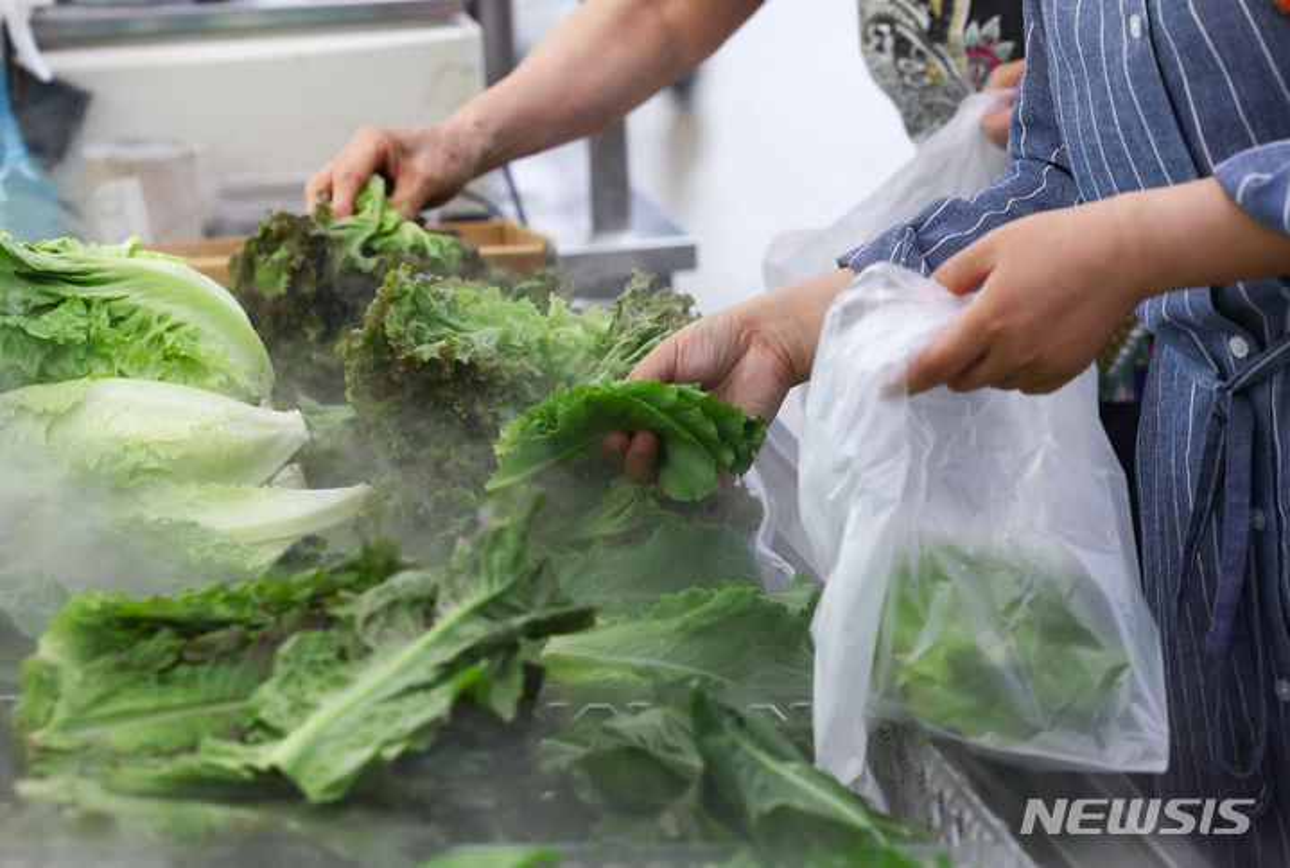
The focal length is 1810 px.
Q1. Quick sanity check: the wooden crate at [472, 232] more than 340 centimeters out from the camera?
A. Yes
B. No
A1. B

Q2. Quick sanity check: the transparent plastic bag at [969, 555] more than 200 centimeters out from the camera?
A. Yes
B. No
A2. B

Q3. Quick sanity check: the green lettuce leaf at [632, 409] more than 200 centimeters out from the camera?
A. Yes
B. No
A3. B

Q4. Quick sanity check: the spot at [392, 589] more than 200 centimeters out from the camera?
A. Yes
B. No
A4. B

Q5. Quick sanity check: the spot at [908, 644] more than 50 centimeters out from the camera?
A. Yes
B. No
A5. A

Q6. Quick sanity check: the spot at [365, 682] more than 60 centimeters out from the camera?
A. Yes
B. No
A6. A

